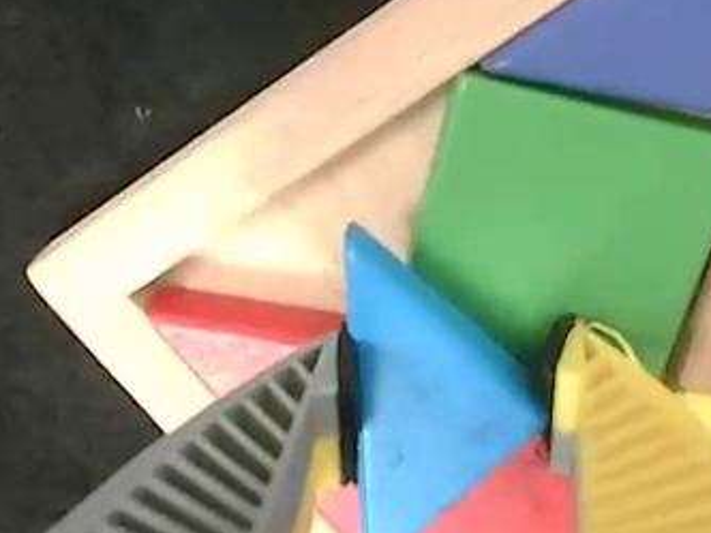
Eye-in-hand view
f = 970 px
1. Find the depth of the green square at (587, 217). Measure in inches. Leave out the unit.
4.7
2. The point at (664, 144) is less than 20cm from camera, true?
Yes.
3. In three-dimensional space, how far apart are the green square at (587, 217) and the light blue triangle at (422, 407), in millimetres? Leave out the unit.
31
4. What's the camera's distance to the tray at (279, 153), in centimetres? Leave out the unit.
11.8
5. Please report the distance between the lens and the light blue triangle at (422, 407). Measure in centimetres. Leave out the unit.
12.0
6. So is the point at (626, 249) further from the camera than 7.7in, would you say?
No.
